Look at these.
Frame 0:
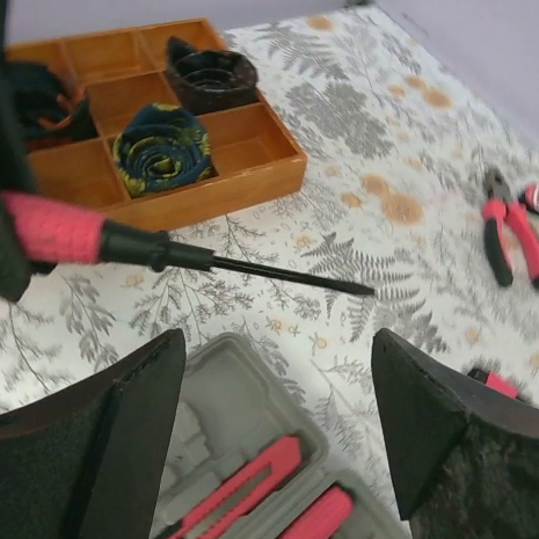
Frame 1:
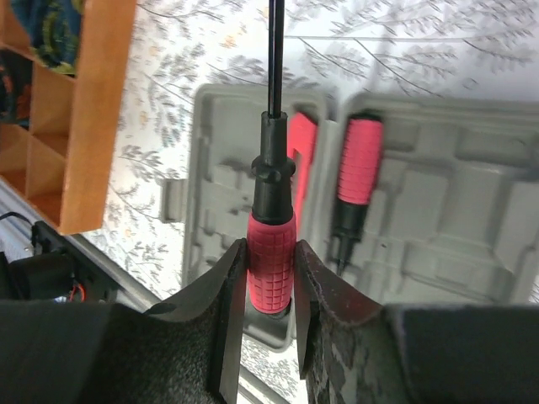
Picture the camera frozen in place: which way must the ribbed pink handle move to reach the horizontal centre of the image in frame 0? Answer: right
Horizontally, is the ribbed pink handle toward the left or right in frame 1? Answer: right
